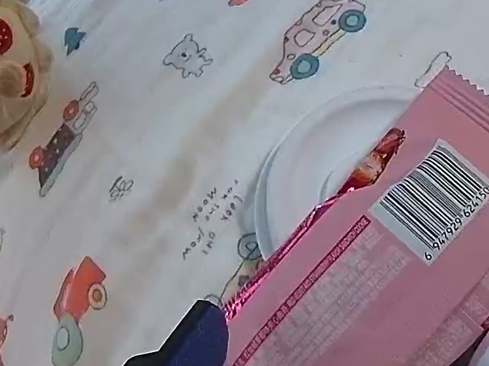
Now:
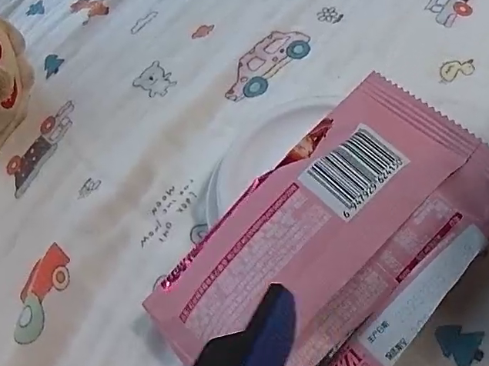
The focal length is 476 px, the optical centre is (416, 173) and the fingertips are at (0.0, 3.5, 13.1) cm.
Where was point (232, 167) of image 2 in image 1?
[284, 171]
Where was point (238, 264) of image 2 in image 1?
[301, 312]
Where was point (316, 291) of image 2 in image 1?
[394, 343]
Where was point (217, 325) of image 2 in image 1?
out of view
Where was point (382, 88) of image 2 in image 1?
[459, 89]
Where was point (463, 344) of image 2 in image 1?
out of view
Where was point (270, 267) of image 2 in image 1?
[340, 318]
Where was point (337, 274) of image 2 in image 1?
[418, 325]
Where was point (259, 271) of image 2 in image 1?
[328, 322]
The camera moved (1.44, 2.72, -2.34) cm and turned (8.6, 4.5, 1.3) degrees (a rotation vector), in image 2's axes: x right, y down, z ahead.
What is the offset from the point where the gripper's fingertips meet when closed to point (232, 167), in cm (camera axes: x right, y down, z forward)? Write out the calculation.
In image 1: (284, 171)
Lens distortion: small
Corrected for the turn = (284, 171) rotated by (-8.6, -4.5, -1.3) degrees = (242, 247)
Disparity in y = 247 − 167 = 80 px
Pixels from centre = 247 − 173 = 74 px
Depth = (focal length × move down − pixels from centre × move ahead) ÷ disparity = (476 × 2.72 − 74 × (-2.34)) ÷ 80 = (1294.72 − (-173.16)) ÷ 80 = 1467.88 ÷ 80 = 18.3 cm
Right of the camera ≈ -7.4 cm
Down from the camera ≈ -0.2 cm
Offset = (right, down, depth) − fingertips = (-7.4, -0.2, 18.3) − (0.0, 3.5, 13.1) = (-7.4, -3.7, 5.2) cm
Would the fingertips close on that exact spot? no
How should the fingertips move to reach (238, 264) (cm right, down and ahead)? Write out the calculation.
In image 1: (301, 312)
Lens distortion: large, but it has little effect on this depth
Corrected for the turn = (301, 312) rotated by (-8.6, -4.5, -1.3) degrees = (257, 401)
Disparity in y = 401 − 264 = 137 px
Pixels from centre = 401 − 173 = 228 px
Depth = (focal length × move down − pixels from centre × move ahead) ÷ disparity = (476 × 2.72 − 228 × (-2.34)) ÷ 137 = (1294.72 − (-533.52)) ÷ 137 = 1828.24 ÷ 137 = 13.3 cm
Right of the camera ≈ -5.3 cm
Down from the camera ≈ 2.7 cm
Offset = (right, down, depth) − fingertips = (-5.3, 2.7, 13.3) − (0.0, 3.5, 13.1) = (-5.3, -0.8, 0.2) cm
Would the fingertips close on that exact spot? no
